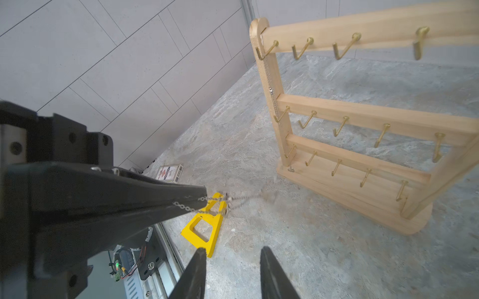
In the gripper frame, the vertical correction needed to align with the brass hook located at (310, 40) is 111 mm up.
Relative to my fingers, the brass hook located at (310, 40) is on my right.
The fingertips would come level with the brass hook located at (310, 40) after a forward move of 139 mm.
